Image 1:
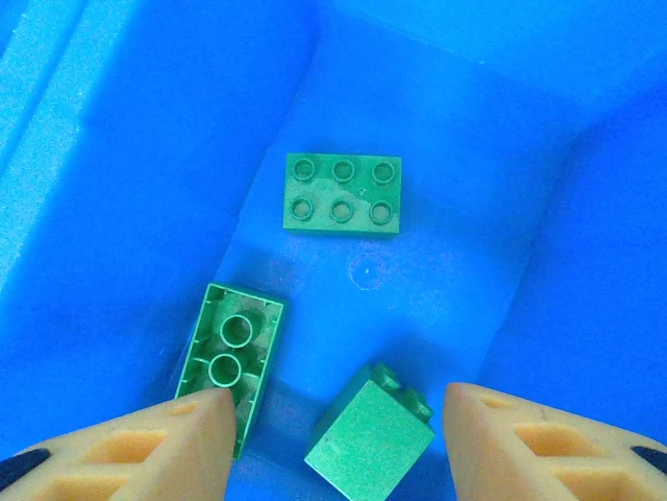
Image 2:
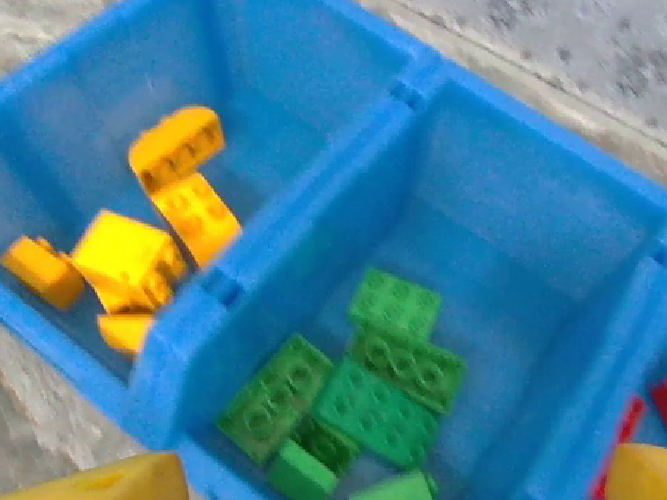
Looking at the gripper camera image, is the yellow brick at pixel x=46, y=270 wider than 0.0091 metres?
yes
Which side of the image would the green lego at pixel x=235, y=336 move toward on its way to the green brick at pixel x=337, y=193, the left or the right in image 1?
right
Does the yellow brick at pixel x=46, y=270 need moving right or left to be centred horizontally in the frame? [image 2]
right
